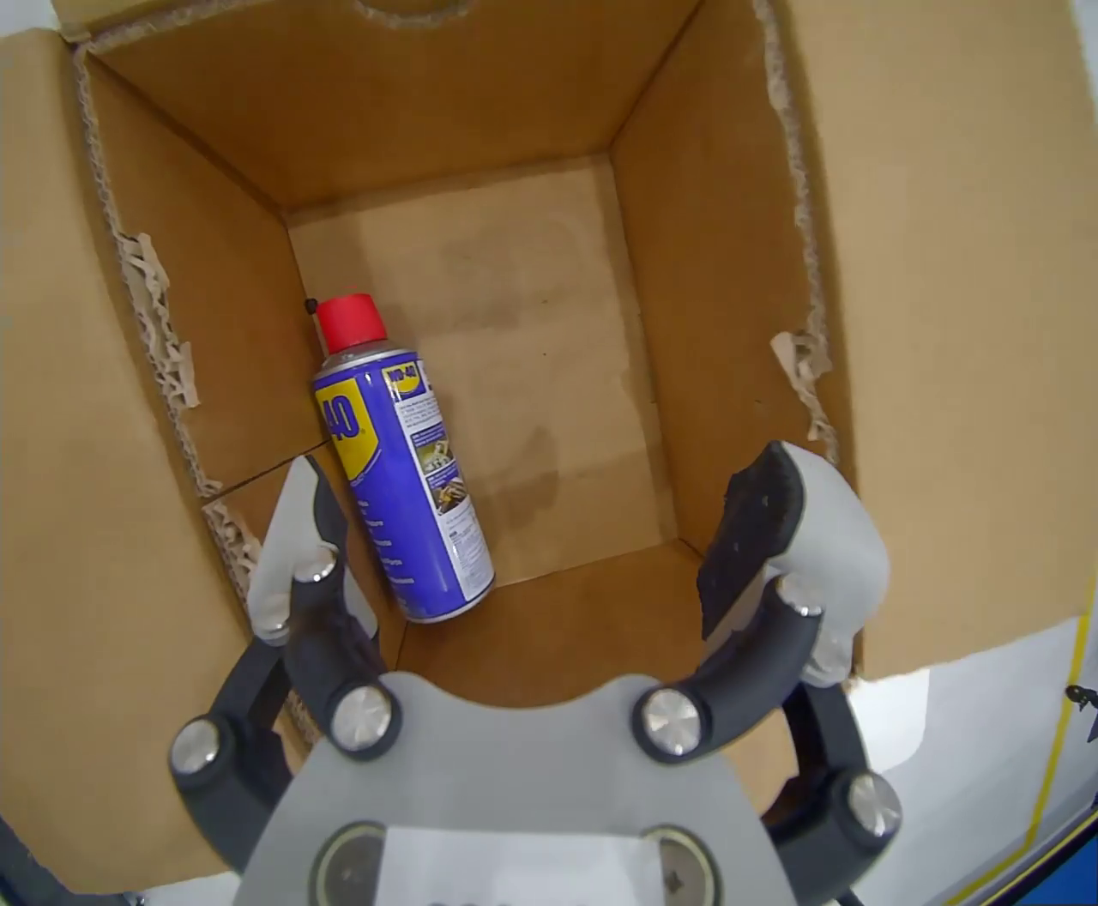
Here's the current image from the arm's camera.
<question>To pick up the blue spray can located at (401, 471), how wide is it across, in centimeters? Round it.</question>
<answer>roughly 6 cm</answer>
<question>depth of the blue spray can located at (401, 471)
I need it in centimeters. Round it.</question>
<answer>The depth is 22 cm.</answer>
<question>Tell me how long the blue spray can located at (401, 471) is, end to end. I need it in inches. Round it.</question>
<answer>It comes to about 8 in.</answer>
